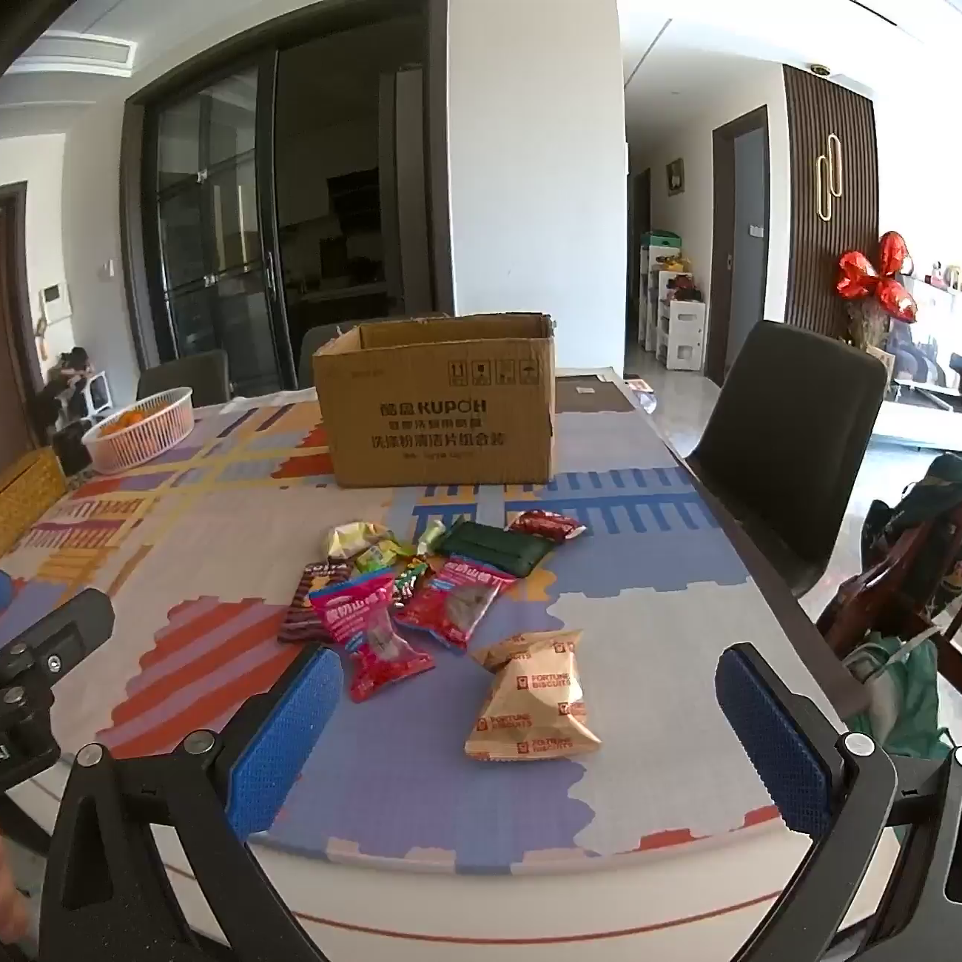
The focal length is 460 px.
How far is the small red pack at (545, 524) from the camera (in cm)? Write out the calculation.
Real size ≈ 5.5 cm
Edges: (516, 516), (580, 534)
Size in pixels = √((580 - 516)² + (534 - 516)²) = 66 px
Distance from the camera = focal length × real size / size in pixels = 460 × 5.5 / 66 = 38.3 cm
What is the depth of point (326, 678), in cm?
9.5
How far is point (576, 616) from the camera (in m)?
0.306
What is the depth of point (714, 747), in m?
0.209
